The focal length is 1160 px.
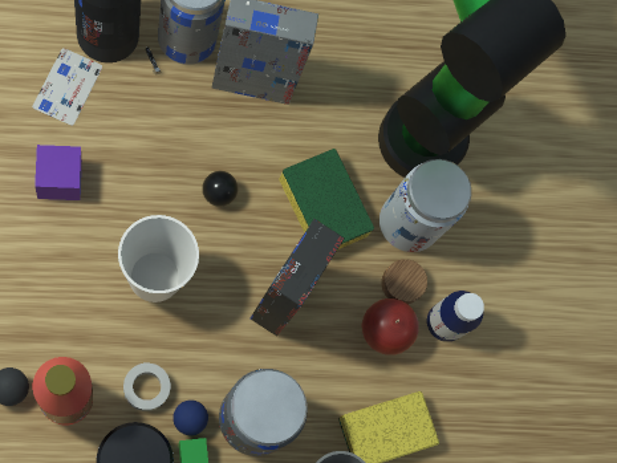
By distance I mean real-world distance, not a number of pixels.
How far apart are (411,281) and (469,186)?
5.94 inches

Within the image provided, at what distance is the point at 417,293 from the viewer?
1380mm

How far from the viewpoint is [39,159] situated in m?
1.32

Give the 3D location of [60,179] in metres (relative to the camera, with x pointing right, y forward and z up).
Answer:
(-0.282, 1.314, 0.059)

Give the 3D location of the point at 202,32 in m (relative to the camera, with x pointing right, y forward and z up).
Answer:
(-0.122, 1.339, 0.228)

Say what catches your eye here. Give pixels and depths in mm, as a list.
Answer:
- ball (190, 417): 1280 mm
- jar (263, 413): 1212 mm
- cube (193, 453): 1281 mm

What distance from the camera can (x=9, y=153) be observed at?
4.474 feet

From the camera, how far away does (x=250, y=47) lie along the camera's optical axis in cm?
129.6

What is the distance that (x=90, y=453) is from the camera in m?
1.29

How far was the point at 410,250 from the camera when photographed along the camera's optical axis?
4.588ft

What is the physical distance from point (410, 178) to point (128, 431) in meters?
0.42

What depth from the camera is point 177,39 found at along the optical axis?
135.9 cm

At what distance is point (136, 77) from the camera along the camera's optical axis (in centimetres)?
141.4

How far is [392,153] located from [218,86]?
0.23m
